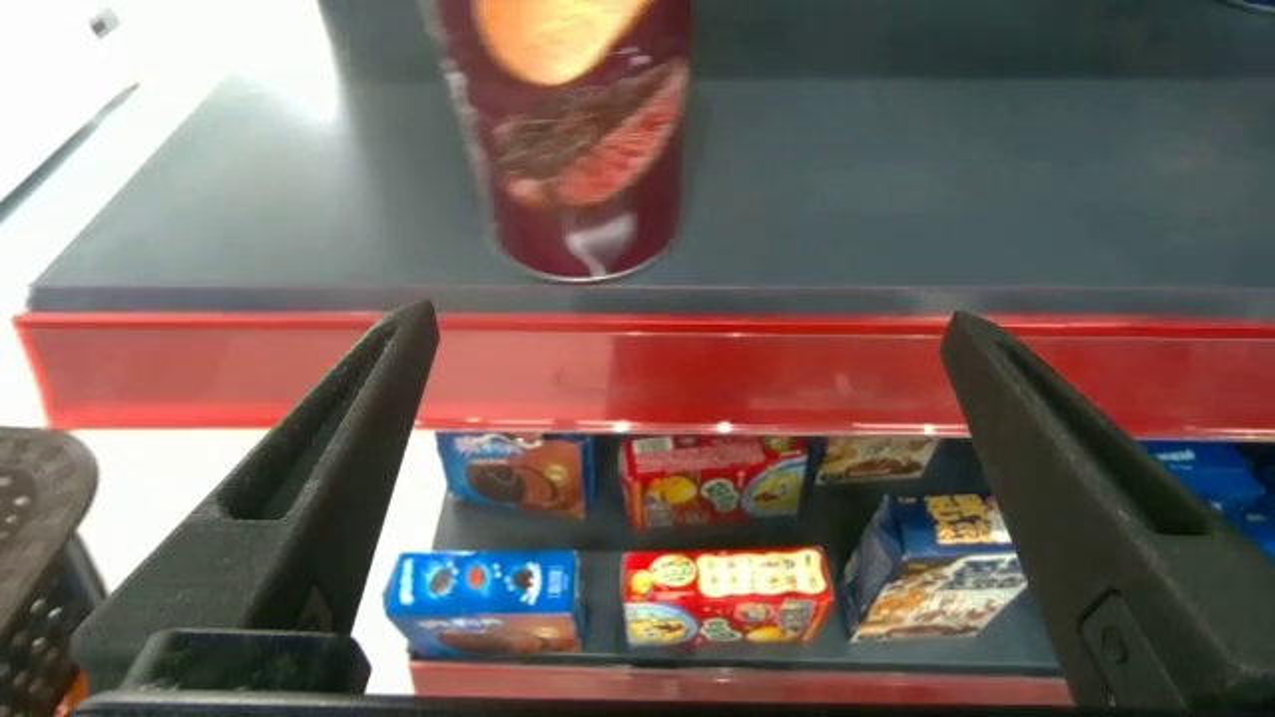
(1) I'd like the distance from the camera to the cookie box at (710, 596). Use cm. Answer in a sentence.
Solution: The z-distance from the camera to the cookie box at (710, 596) is 41.3 cm.
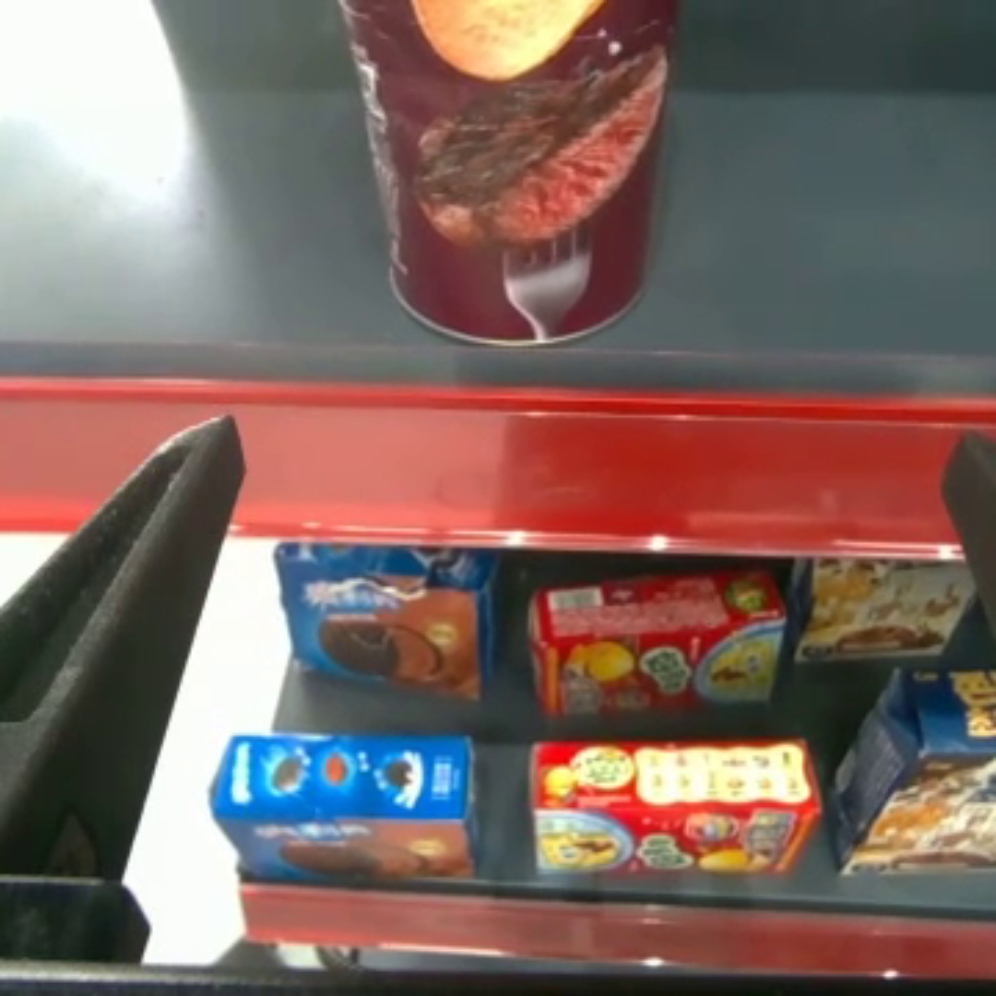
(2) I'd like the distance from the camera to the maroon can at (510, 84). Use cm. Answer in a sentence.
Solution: The z-distance from the camera to the maroon can at (510, 84) is 15.4 cm.
